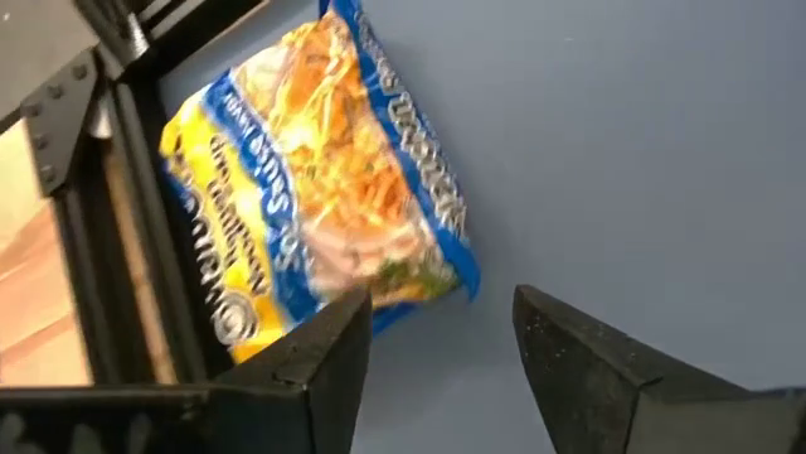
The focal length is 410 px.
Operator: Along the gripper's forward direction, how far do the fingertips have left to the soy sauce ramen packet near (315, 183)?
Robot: 42 millimetres
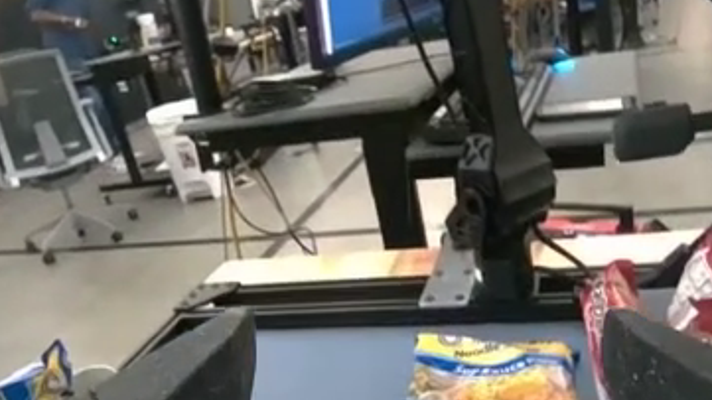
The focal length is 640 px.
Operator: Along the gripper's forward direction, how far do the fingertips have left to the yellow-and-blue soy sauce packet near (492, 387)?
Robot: 305 millimetres
